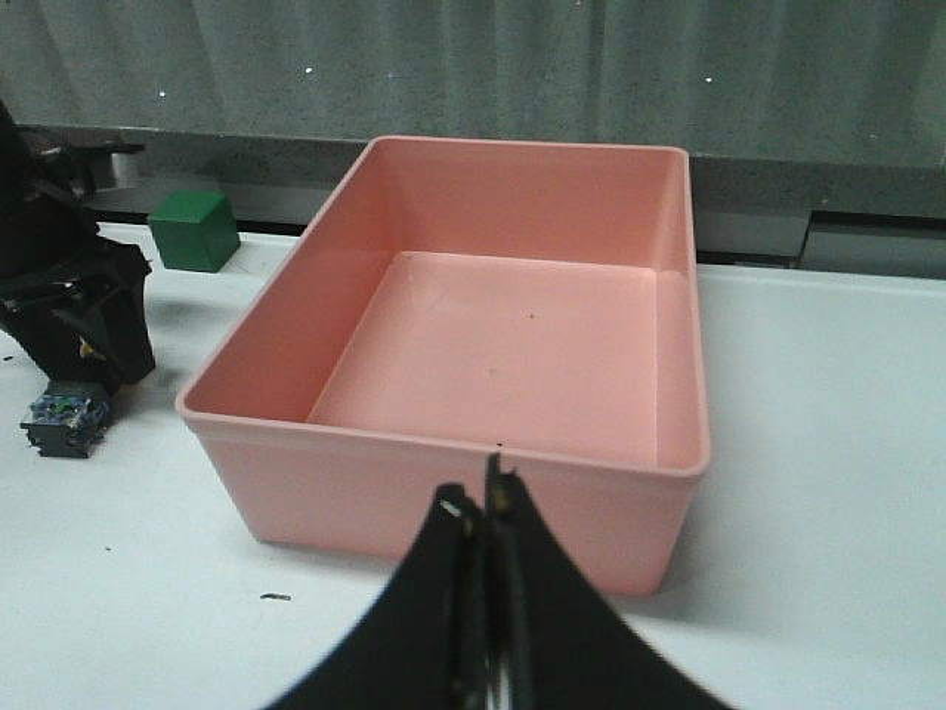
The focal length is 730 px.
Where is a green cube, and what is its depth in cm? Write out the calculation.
Position in the image: (192, 225)
Endpoints: (193, 191), (193, 269)
Size in the image = 269 − 191 = 78 px
True size ≈ 6.6 cm
Depth = focal length × true size / size in the image = 730 × 6.6 / 78 = 61.8 cm
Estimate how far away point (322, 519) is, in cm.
36.9
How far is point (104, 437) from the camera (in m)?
0.470
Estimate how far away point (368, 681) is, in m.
0.066
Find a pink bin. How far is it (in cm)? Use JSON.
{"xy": [484, 296], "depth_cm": 56.9}
